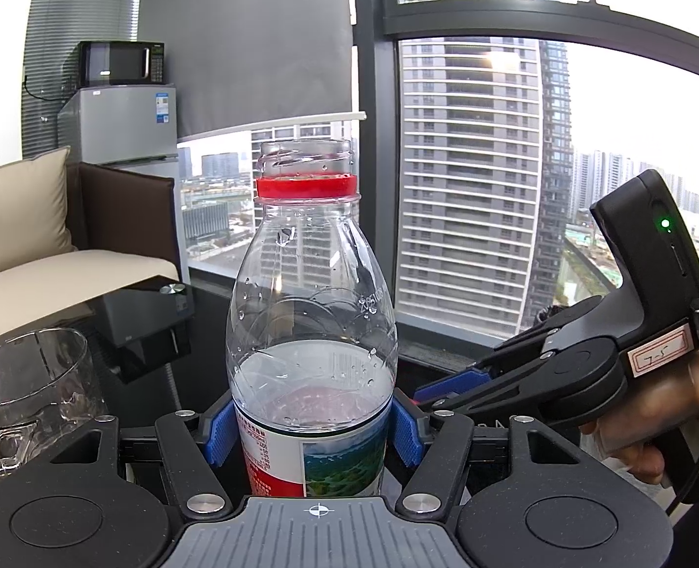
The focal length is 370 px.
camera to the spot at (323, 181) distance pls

10 cm.

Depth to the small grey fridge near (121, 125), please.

124 cm.

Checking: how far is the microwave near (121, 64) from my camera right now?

123 cm.

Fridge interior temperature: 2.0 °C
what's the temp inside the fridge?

2.0 °C

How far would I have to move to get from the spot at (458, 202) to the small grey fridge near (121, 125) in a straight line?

137 cm.

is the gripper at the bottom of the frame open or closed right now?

It's partly open, with its jaws closed around an object.

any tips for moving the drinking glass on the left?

grip gently, it's breakable

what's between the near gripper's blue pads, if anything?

a clear plastic bottle

